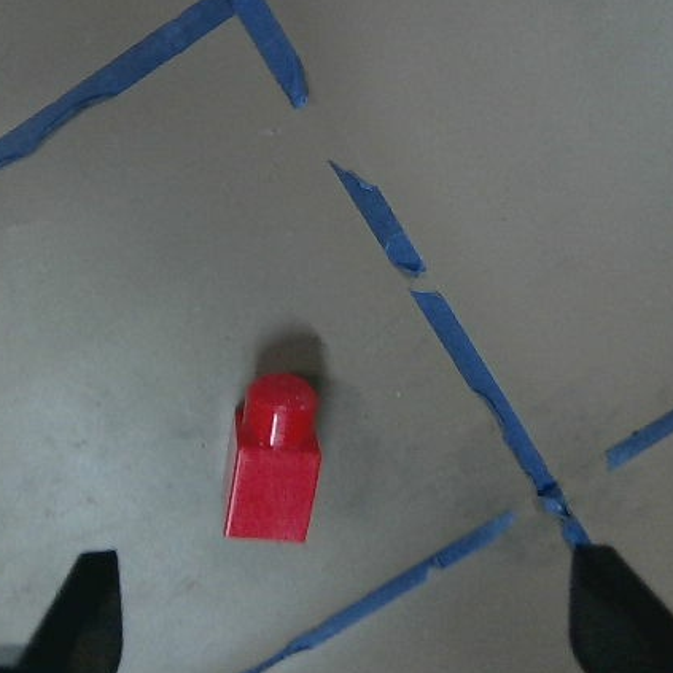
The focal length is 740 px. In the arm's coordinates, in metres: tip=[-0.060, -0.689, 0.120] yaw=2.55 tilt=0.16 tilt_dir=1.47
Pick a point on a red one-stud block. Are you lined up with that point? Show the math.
Red one-stud block: at (274, 444)
Going straight down, the gripper lands at: (297, 390)
Gap right in the image ≈ -0.010 m
Gap up in the image ≈ -0.016 m
Image right, in the arm's axes = (cos(yaw), sin(yaw)) = (cos(2.55), sin(2.55)) = (-0.830, 0.558)
Image up, in the arm's axes = (-sin(yaw), cos(yaw)) = (-0.558, -0.830)
Move = gap right × image right + gap up × image up = -0.010 × (-0.830, 0.558) + (-0.016) × (-0.558, -0.830) = (0.017, 0.008) m
Target = tip + move = (-0.060, -0.689) + (0.017, 0.008) = (-0.043, -0.681) m
Distance to move = √(0.017² + 0.008²) = 0.019 m
Lined up (within 0.02 m)? 0.019 < 0.02, so yes
